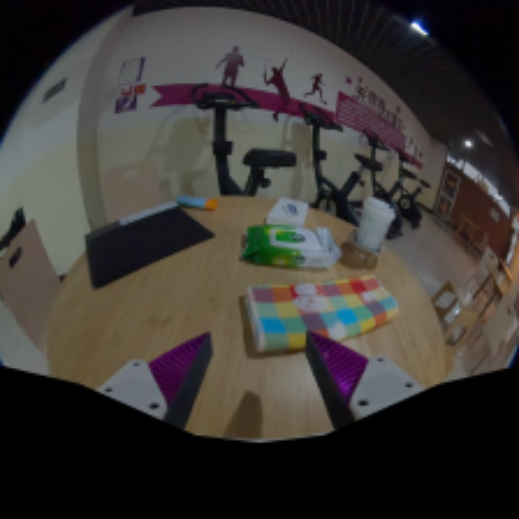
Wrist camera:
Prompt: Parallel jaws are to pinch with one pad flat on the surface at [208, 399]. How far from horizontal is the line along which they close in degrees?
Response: Roughly 90°.

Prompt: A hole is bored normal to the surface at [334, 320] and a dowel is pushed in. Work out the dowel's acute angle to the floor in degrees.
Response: Roughly 89°.

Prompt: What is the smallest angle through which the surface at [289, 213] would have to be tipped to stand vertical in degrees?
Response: Roughly 86°.

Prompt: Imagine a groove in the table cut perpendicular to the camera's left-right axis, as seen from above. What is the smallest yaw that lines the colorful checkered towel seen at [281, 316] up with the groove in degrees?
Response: Roughly 72°.

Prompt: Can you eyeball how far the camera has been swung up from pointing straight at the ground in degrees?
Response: Roughly 53°.

